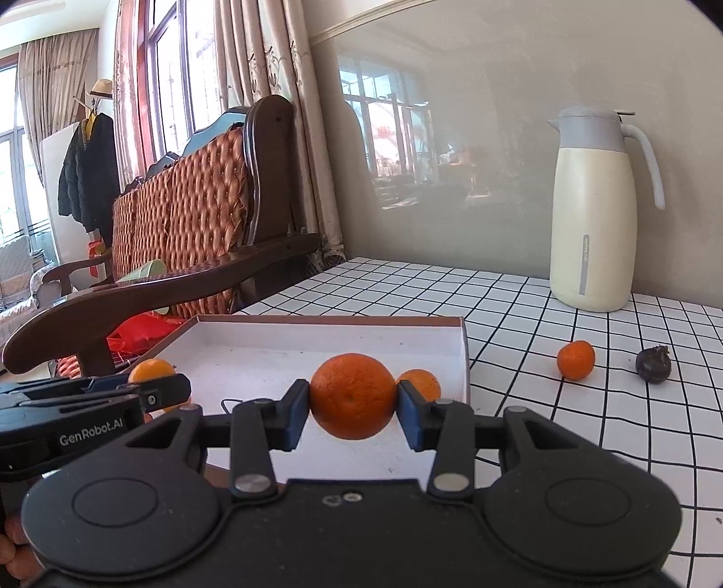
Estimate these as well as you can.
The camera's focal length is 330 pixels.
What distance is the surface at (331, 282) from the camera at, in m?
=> 0.624 m
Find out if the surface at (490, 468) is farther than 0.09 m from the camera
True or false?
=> True
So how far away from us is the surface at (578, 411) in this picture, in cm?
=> 23.4 cm
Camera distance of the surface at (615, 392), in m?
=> 0.239 m
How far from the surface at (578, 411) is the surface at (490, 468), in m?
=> 0.107 m
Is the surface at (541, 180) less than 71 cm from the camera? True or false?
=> True
